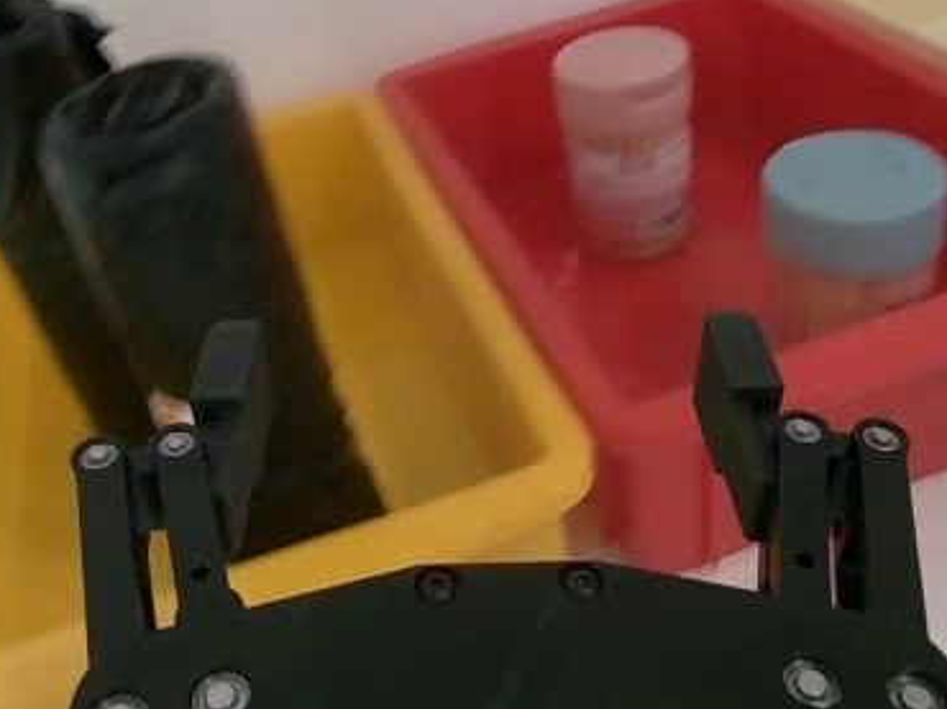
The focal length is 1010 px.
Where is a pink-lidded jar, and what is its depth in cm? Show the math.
Pixel: (623, 75)
Opposite edges: (621, 29), (621, 257)
Size in the image = 257 - 29 = 228 px
Real size ≈ 8.8 cm
Depth = focal length × real size / size in the image = 1010 × 8.8 / 228 = 39.0 cm
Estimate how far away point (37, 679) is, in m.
0.205
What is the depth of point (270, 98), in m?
0.426
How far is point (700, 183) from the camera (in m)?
0.445
